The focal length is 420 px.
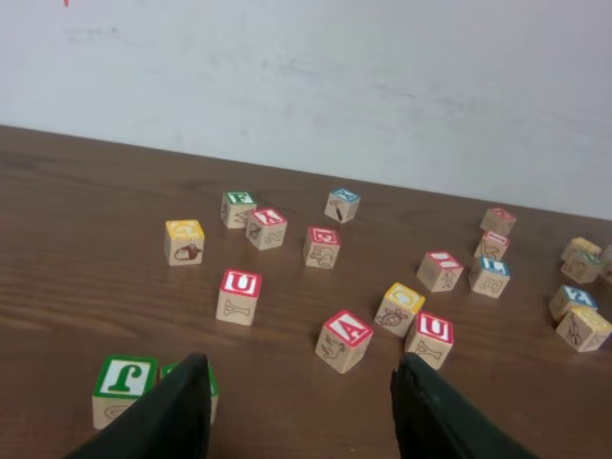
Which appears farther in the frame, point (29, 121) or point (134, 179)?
point (29, 121)

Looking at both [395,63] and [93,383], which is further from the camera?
[395,63]

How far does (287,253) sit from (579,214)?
595 mm

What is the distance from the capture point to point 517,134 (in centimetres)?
64.4

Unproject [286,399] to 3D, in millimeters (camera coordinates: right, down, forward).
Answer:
(-14, 118, 286)

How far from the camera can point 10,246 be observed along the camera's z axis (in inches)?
13.82

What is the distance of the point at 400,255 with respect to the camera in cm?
48.7

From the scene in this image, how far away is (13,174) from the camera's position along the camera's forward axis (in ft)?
1.477

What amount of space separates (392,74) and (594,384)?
430 mm

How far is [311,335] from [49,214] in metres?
0.284

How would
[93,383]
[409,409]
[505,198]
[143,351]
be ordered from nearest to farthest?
[409,409], [93,383], [143,351], [505,198]

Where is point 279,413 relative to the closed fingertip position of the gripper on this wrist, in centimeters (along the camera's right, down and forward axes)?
(-1.5, 8.9, 18.0)

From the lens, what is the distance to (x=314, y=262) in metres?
0.424

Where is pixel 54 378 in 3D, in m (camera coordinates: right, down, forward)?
(-0.161, 0.095, 0.259)

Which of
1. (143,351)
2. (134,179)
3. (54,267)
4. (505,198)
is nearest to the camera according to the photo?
(143,351)

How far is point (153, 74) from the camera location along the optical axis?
53.9 cm

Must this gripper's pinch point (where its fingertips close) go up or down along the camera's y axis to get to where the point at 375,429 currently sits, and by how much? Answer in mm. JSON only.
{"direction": "down", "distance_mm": 102}

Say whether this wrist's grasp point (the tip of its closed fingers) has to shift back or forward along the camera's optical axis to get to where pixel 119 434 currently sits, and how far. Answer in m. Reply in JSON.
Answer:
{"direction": "back", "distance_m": 0.035}

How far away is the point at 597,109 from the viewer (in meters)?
0.637

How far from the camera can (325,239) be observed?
418mm

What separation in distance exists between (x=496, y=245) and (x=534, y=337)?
0.421 feet

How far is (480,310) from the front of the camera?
1.400 ft

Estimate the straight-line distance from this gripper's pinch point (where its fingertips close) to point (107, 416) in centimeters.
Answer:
18.7

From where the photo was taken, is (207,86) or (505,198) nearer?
(207,86)

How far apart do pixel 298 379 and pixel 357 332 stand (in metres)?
0.056

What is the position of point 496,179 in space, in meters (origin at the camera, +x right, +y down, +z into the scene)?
(0.313, -0.083, 0.683)

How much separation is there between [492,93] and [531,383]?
42.2cm
